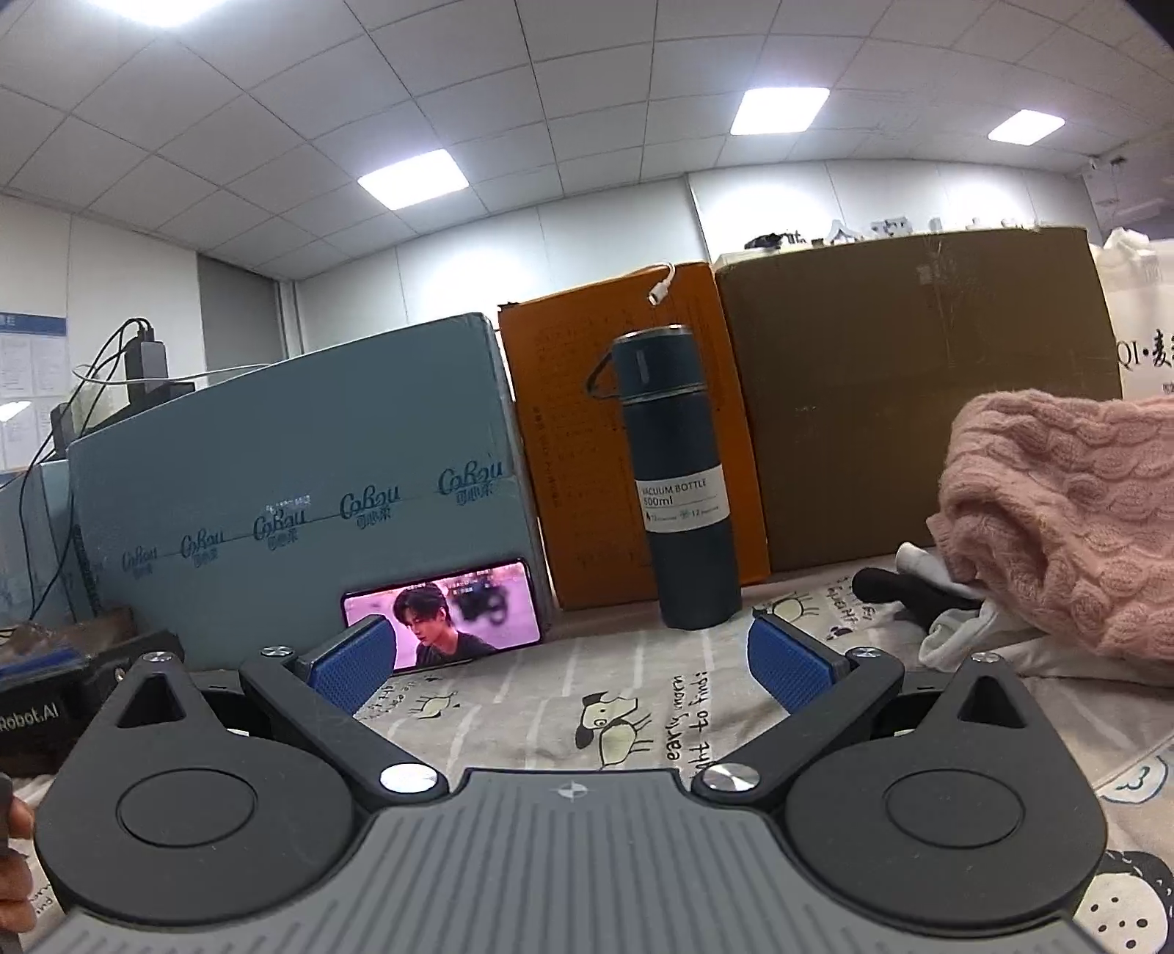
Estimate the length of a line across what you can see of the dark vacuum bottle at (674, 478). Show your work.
Physical size ≈ 6.3 cm
Opposite edges: (636, 486), (721, 470)
Apparent size = √((721 - 636)² + (486 - 470)²) = 86 px
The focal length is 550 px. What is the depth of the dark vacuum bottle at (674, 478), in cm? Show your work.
Distance = focal length · physical size / apparent size = 550 · 6.3 / 86 = 40.3 cm
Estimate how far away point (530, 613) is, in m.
0.43
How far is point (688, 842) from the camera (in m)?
0.05
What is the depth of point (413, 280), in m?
3.94
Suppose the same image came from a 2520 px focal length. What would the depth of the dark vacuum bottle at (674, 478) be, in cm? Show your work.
Distance = focal length · physical size / apparent size = 2520 · 6.3 / 86 = 184.6 cm
